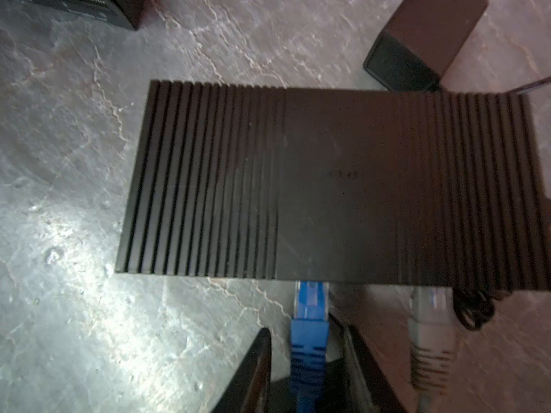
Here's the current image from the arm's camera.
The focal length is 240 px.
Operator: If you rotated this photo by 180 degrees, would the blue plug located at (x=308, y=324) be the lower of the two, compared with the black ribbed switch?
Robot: no
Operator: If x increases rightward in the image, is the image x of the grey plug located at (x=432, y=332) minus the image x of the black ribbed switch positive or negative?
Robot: positive
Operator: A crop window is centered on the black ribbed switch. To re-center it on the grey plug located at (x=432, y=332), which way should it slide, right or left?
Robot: right
